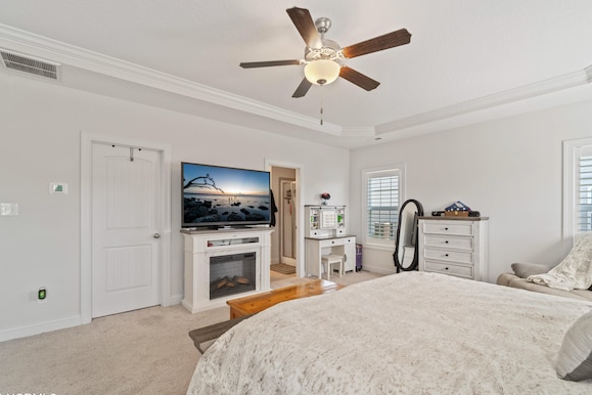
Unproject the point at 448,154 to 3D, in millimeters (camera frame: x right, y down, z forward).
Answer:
(2422, -687, 4568)

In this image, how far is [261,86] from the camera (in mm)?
3222

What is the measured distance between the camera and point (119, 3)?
1.95 m

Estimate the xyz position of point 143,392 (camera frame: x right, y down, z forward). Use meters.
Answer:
(-1.05, 1.34, 1.92)

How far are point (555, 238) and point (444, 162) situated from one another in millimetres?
1726

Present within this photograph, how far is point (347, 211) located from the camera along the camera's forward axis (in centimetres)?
595

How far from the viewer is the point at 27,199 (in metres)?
2.79

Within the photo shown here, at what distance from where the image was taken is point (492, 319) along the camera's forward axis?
1429 mm

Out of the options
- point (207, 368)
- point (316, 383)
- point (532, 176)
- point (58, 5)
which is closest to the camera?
point (316, 383)

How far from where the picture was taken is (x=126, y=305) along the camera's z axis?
3.36 meters

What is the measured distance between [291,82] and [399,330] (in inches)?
105

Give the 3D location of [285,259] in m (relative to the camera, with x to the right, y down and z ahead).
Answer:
(-0.23, 1.37, 6.26)

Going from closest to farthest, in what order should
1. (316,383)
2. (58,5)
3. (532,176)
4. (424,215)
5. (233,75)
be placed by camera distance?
(316,383) → (58,5) → (233,75) → (532,176) → (424,215)

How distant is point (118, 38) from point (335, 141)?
147 inches

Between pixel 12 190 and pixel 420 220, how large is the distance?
4.99 metres

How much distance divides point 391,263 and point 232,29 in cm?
452

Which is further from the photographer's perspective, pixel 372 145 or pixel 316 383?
pixel 372 145

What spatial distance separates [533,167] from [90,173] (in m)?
5.41

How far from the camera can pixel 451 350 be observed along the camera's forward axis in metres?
1.10

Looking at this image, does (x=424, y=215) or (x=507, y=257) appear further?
(x=424, y=215)

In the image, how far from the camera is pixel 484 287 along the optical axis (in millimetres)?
2033

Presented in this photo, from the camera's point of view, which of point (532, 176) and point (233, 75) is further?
point (532, 176)

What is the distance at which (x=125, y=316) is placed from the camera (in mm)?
3205
